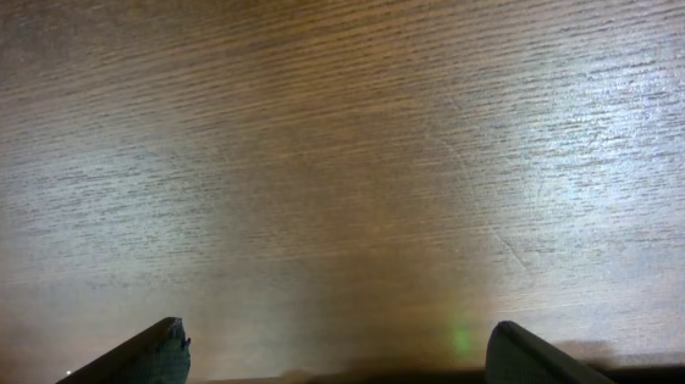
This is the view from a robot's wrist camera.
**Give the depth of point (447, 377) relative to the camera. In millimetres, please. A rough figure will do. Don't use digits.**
two hundred seventy-one millimetres

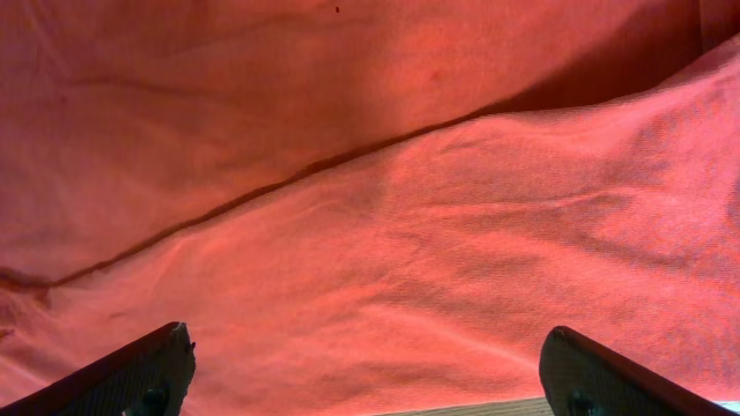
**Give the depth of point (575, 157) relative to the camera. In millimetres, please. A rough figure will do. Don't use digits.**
one hundred sixty millimetres

